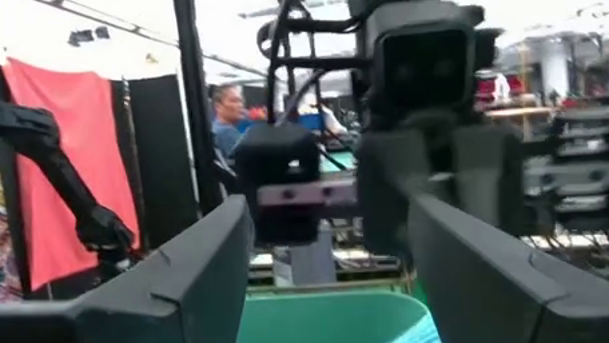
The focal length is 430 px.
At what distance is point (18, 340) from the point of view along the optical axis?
3.4 cm

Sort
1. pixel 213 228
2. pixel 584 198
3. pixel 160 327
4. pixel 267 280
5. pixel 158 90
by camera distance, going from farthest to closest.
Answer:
1. pixel 158 90
2. pixel 267 280
3. pixel 584 198
4. pixel 213 228
5. pixel 160 327

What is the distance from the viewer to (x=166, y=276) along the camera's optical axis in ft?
0.214

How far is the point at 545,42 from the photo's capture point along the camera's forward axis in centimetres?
528.4

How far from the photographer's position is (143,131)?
165.11 inches

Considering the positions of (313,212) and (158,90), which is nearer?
(313,212)

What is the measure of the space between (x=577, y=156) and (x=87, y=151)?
3.953 metres

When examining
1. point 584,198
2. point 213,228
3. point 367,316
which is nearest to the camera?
point 213,228

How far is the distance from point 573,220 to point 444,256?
15.6cm

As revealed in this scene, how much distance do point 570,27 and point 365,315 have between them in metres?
6.084

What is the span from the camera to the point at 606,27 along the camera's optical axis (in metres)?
5.200

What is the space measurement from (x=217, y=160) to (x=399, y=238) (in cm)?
67.7

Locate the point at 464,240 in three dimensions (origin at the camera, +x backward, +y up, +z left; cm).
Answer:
(-8.1, -1.3, -2.9)

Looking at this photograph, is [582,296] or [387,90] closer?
[582,296]

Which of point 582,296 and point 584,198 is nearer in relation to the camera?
point 582,296

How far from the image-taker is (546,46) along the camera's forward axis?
529.1 centimetres

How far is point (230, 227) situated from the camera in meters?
0.084

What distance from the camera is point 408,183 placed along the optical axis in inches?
7.55

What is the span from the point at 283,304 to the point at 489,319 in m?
0.373

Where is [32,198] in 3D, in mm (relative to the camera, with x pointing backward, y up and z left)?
(-3179, -203, 2060)

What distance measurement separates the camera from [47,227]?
3.281 m

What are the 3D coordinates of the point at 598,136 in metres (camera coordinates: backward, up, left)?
(-0.204, 0.016, -0.136)

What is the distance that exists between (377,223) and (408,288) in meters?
0.532
